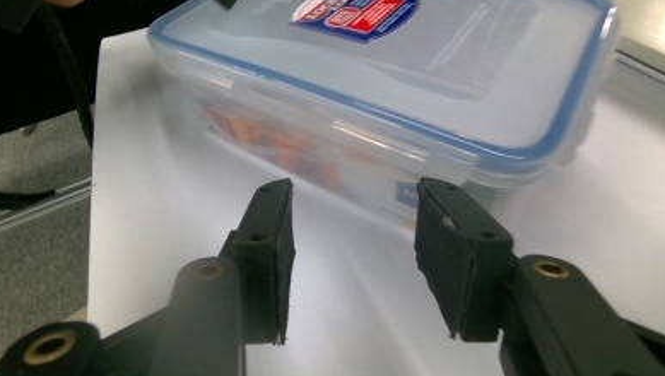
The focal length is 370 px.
1. Report the depth value at the box at pixel column 438, row 76. [centimetres] Round it. Answer in JSON.
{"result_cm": 14}
2. Report the depth value at pixel column 173, row 154. [centimetres] Round it. Answer in JSON.
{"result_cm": 23}
3. Report the depth value at pixel column 477, row 187. [centimetres] Round it. Answer in JSON.
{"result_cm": 12}
4. Report the depth value at pixel column 436, row 108. [centimetres] Round it. Answer in JSON.
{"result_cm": 13}
